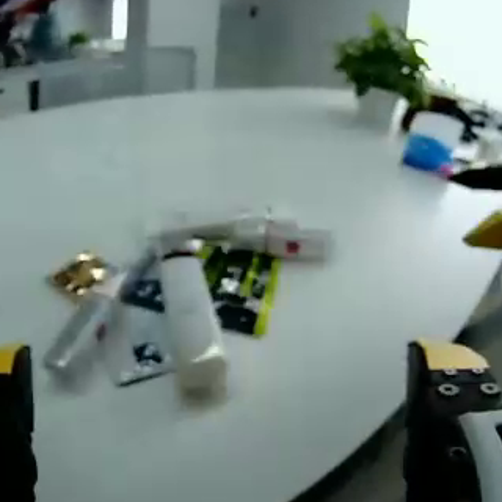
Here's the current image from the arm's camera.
The white bottle less wide than 2cm? Write 1 for yes and 0 for no. Answer: 0
What's the distance to the white bottle from the camera position? Round it. Tell me briefly. Answer: The camera is 22cm from the white bottle.
